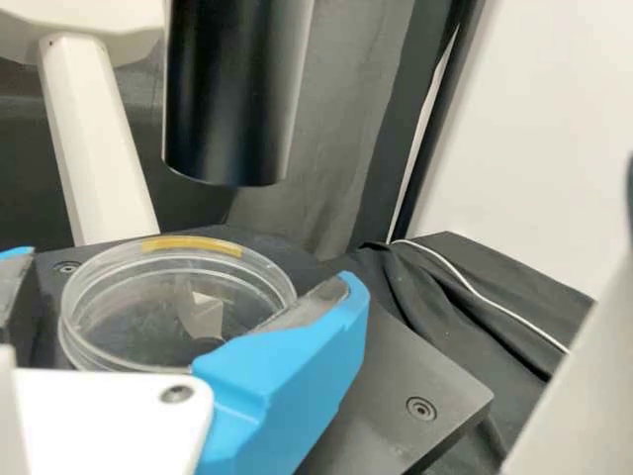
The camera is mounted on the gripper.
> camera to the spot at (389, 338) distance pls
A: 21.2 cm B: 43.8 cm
A
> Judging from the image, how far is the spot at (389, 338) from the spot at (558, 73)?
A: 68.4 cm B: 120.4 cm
A
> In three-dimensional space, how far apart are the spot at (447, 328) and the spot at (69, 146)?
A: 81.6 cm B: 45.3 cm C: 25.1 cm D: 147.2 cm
B
